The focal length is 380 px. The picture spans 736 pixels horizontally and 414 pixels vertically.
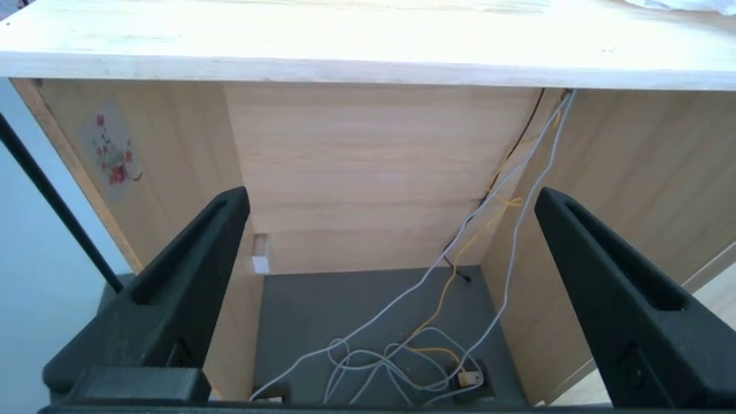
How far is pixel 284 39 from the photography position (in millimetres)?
257

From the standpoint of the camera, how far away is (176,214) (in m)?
0.491

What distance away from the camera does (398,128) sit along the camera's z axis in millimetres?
886

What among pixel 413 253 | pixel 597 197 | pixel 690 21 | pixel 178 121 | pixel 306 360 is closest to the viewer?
pixel 690 21

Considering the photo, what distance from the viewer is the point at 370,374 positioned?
107.3 cm

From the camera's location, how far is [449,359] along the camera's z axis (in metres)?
1.115

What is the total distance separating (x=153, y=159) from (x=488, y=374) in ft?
3.359

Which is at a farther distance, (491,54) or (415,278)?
(415,278)

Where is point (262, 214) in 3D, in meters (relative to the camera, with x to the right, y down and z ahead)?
(-0.289, -0.004, 1.030)

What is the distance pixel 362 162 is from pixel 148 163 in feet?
1.902

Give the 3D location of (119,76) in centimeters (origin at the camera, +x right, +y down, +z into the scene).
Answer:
(-15.3, -8.5, 23.2)

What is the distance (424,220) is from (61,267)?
3.463 feet

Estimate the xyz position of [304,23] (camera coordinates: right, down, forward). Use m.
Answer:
(-0.050, -0.142, 0.284)

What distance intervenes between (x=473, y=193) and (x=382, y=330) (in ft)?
1.575

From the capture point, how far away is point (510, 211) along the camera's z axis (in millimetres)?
1109

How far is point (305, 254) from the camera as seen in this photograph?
117.9 centimetres

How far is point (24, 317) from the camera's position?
1.004 meters

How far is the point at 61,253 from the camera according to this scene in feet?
3.715

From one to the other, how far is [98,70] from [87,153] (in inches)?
4.03

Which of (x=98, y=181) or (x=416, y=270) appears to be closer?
(x=98, y=181)

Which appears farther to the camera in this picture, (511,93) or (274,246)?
(274,246)

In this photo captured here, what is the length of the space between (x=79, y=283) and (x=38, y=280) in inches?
5.14

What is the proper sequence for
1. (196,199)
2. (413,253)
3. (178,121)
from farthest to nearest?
(413,253) → (196,199) → (178,121)
